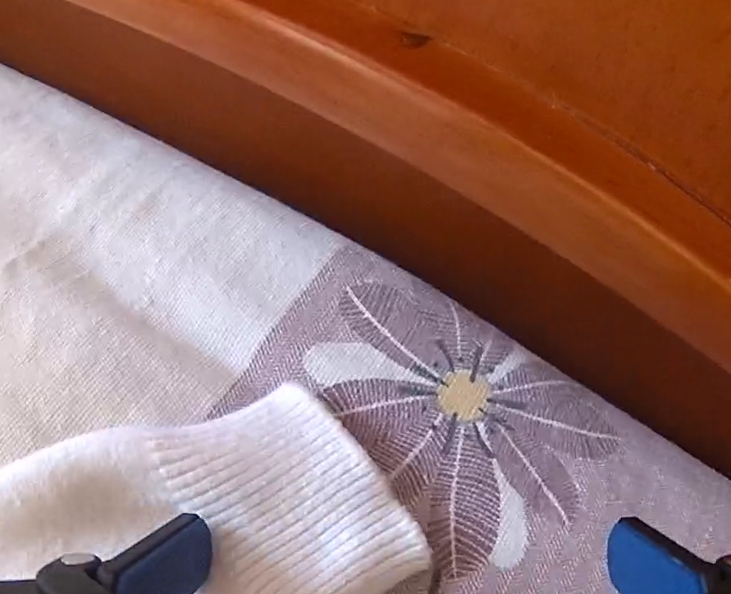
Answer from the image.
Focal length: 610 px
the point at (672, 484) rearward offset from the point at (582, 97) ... 4cm
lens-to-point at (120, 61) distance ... 21cm
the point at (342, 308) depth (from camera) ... 20cm
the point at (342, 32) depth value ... 16cm
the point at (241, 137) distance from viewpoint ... 21cm
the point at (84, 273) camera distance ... 19cm
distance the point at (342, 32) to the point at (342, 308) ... 9cm
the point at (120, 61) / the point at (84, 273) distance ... 9cm
